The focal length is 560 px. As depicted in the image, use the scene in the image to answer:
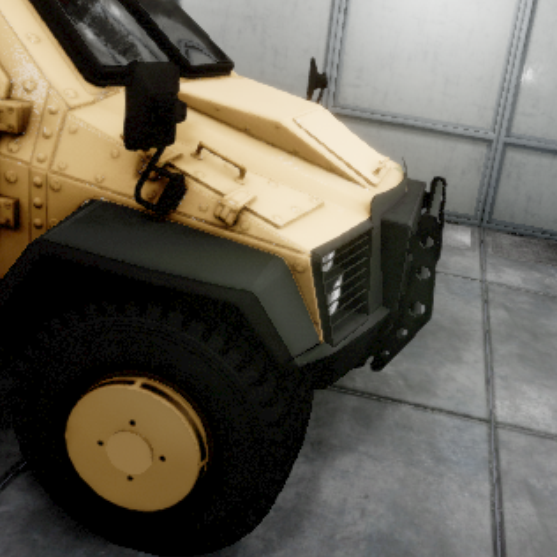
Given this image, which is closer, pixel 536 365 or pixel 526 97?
pixel 536 365

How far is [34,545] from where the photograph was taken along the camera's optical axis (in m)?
2.40

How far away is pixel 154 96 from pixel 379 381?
7.15ft

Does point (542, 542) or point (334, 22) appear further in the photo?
point (334, 22)

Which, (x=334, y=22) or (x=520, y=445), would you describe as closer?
(x=520, y=445)

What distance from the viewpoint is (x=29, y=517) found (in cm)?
251

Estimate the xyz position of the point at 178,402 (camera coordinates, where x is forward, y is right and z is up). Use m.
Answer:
(2.01, -0.30, -0.38)

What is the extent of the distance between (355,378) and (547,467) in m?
1.14

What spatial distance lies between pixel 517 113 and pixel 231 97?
4.32 metres

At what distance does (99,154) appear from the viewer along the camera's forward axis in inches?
84.9

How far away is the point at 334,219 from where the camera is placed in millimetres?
2216

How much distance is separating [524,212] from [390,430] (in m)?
4.10

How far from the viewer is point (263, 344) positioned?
6.63ft

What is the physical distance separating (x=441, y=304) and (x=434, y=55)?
3.03 metres

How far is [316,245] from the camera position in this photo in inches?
80.4

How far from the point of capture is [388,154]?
635cm

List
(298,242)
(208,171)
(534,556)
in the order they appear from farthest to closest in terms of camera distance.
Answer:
(534,556)
(208,171)
(298,242)

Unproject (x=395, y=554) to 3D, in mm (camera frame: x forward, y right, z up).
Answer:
(2359, 485, -1064)

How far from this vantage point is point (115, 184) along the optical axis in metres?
2.15

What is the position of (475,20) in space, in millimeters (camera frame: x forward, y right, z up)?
(5473, 2102, 2780)

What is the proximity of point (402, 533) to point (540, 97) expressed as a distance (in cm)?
490

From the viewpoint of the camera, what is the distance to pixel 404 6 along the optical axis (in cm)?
566

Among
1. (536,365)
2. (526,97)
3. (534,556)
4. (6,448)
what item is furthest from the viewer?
(526,97)
